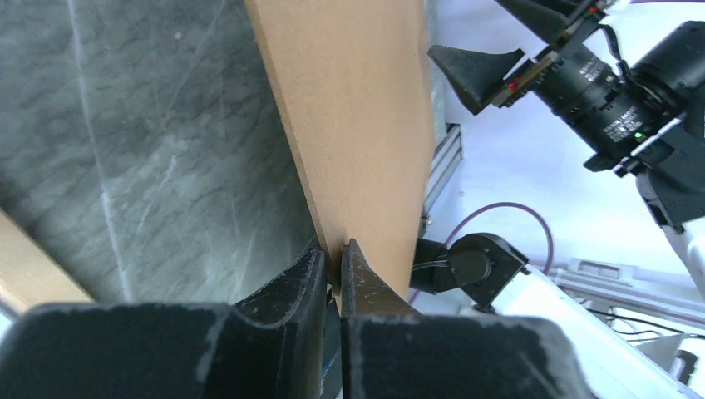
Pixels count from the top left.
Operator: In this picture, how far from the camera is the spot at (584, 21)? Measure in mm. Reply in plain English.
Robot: Its depth is about 293 mm.
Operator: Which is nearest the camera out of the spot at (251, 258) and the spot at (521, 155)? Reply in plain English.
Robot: The spot at (251, 258), I think.
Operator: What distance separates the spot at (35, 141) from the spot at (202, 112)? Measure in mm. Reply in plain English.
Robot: They're about 82 mm apart.
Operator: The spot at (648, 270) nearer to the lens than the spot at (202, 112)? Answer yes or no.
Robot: No
